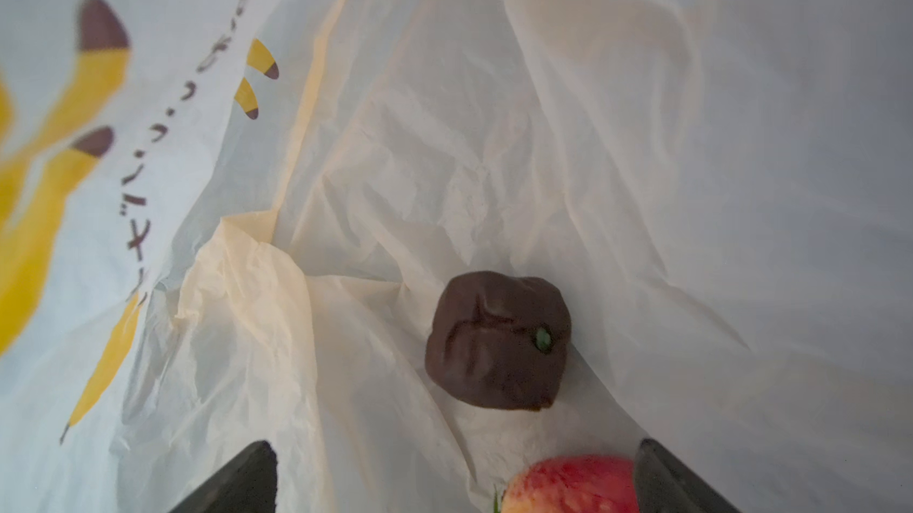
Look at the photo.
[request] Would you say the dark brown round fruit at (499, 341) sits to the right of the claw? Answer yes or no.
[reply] yes
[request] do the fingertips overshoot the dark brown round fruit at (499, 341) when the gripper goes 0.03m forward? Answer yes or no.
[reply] no
